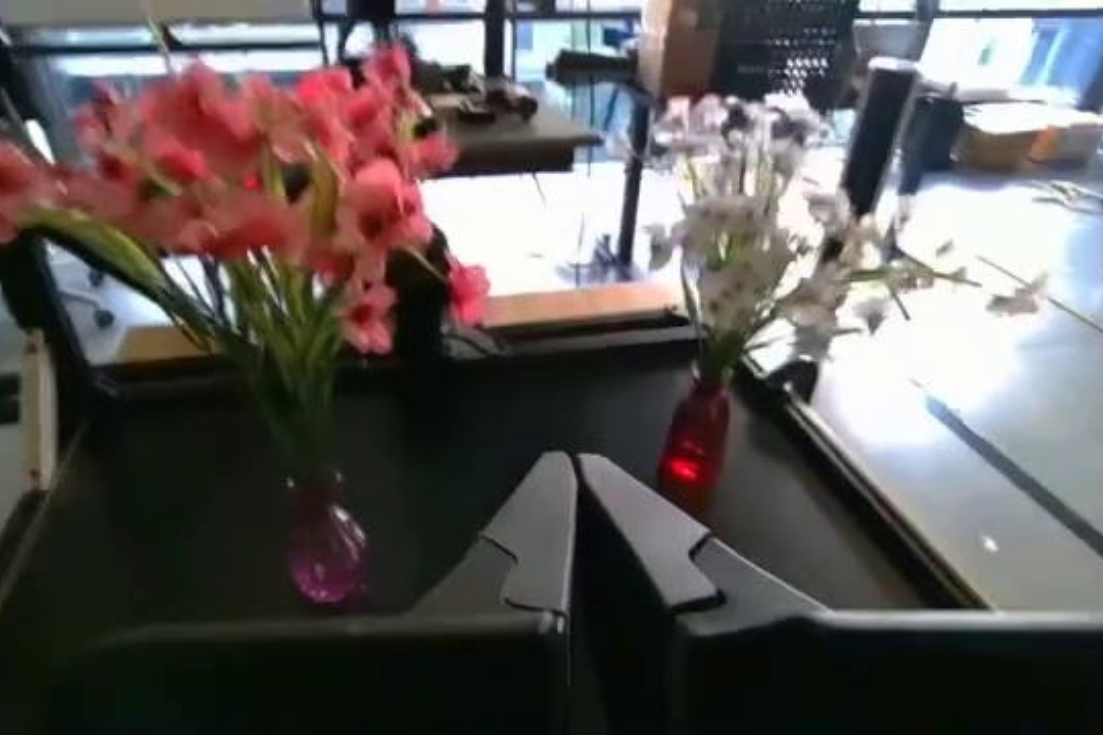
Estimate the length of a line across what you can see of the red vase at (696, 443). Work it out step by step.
Actual span ~ 5.5 cm
Edges: (667, 435), (723, 452)
Span in pixels = sqrt((723 - 667)**2 + (452 - 435)**2) = 59 px
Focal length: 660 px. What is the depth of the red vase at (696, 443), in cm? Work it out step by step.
Distance = focal length * actual span / span in pixels = 660 * 5.5 / 59 = 61.5 cm
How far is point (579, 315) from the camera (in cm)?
86.7
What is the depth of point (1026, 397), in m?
2.260
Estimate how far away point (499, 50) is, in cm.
139.0
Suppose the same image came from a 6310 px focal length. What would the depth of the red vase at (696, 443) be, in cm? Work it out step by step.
Distance = focal length * actual span / span in pixels = 6310 * 5.5 / 59 = 588.2 cm
